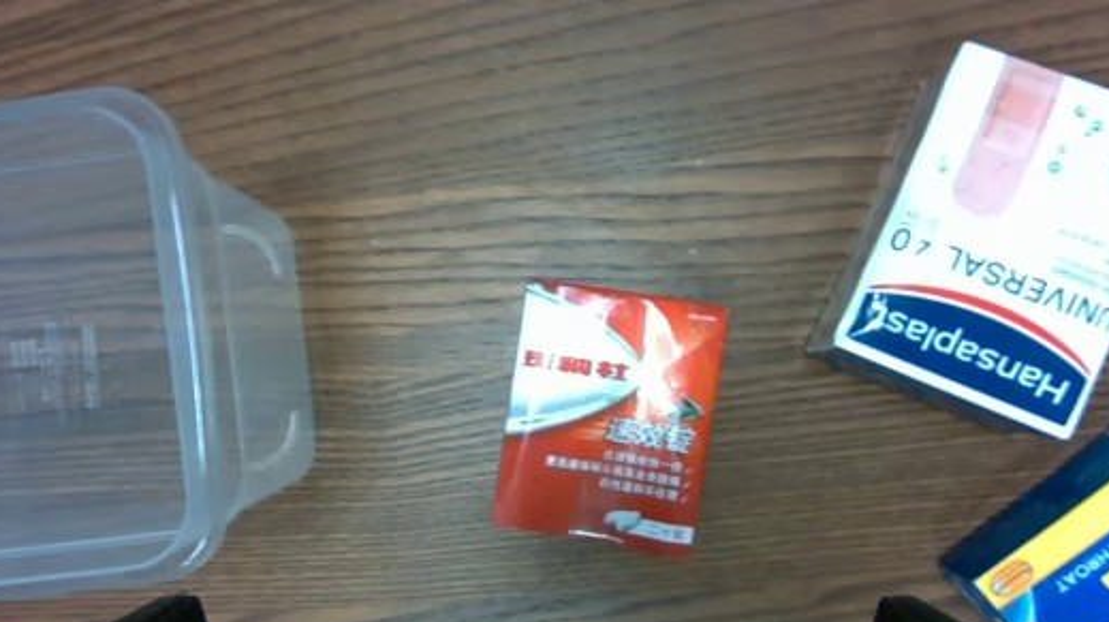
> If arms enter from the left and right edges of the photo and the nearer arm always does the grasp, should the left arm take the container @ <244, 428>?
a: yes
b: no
a
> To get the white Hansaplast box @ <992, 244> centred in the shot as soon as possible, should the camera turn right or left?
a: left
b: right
b
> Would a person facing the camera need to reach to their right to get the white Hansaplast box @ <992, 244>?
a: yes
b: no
b
